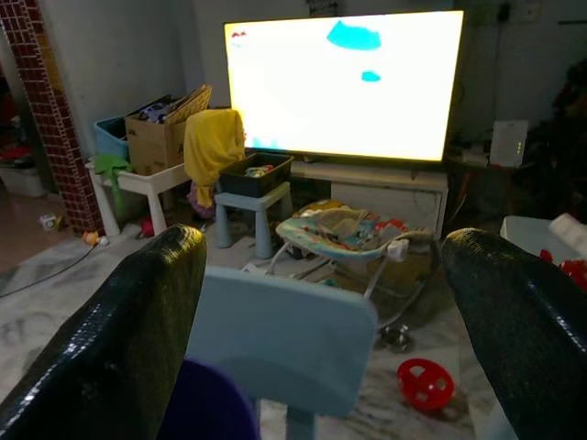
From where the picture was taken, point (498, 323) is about 7.7cm away.
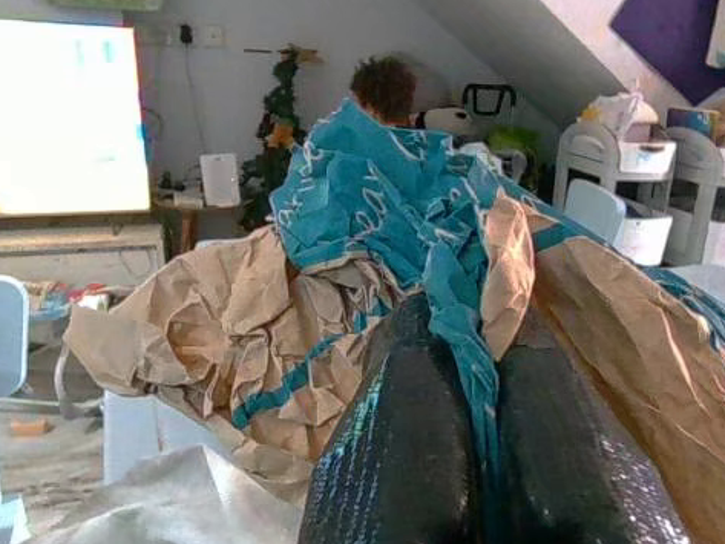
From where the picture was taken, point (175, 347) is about 12.9cm away.
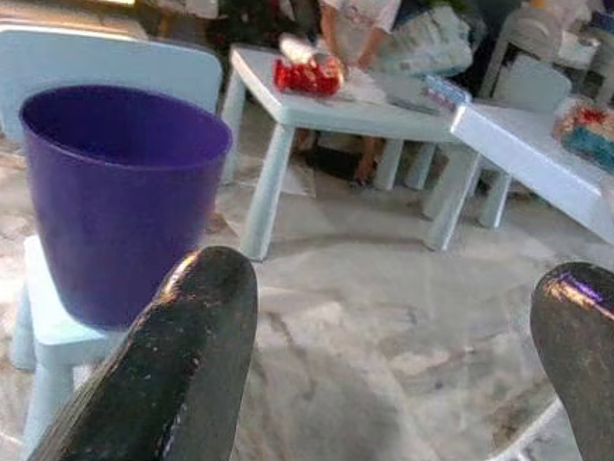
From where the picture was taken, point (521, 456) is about 102.8cm away.
